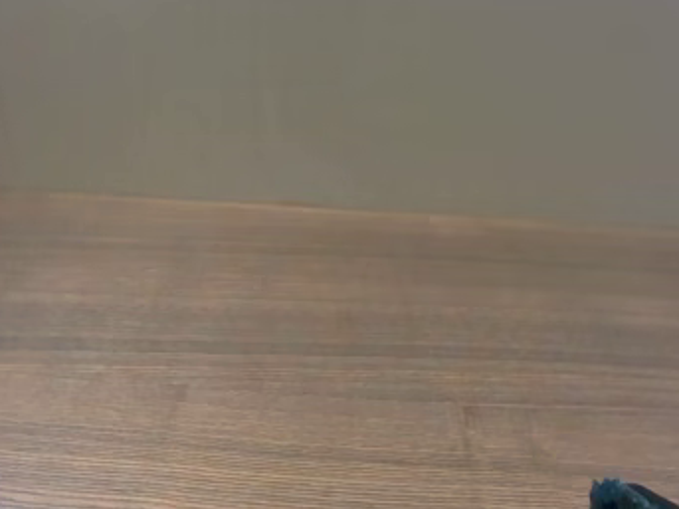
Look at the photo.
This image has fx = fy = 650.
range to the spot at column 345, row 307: 18.6 inches
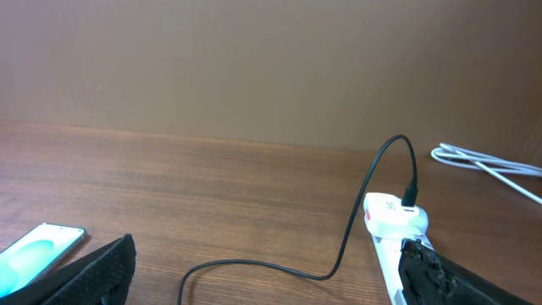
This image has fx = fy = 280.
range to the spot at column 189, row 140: 25.1 inches
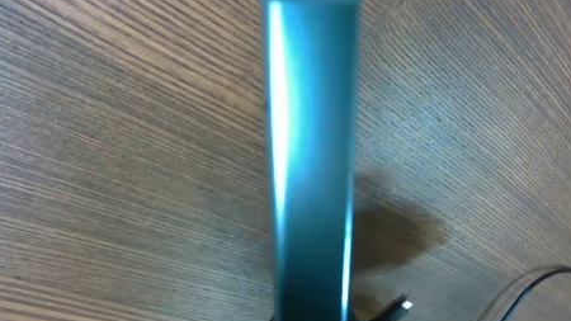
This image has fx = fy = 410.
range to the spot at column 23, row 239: 7.5 inches
